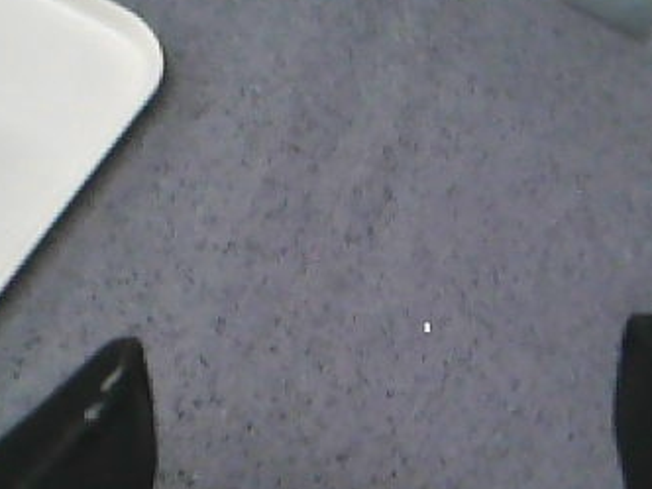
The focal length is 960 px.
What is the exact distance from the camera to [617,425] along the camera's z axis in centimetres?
11.8

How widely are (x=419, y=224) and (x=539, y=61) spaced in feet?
0.446

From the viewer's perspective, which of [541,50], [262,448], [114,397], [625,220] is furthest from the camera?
[541,50]

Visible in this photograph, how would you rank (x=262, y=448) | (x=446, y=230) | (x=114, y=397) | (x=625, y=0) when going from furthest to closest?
(x=625, y=0) > (x=446, y=230) > (x=262, y=448) > (x=114, y=397)

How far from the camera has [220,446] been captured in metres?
0.375

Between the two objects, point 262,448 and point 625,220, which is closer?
point 262,448

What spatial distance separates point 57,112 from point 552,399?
0.245 meters

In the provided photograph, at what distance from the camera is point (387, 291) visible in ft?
1.389

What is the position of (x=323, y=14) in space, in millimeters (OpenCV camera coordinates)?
(-2, -118, 489)

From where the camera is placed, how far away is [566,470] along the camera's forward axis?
407 millimetres

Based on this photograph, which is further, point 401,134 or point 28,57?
point 401,134

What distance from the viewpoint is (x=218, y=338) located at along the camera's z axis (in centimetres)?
39.3

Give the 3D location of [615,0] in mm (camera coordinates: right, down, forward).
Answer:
(172, -144, 555)

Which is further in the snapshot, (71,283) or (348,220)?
(348,220)

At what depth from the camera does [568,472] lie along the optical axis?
40.7 centimetres

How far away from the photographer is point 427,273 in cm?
43.3

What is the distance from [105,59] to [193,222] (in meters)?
0.089

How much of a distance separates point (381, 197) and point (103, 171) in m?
0.124

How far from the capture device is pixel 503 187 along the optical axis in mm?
467

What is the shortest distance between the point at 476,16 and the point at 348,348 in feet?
0.701

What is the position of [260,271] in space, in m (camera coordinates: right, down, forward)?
(-0.027, 0.011, 0.412)

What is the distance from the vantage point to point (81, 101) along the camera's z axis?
0.424 m
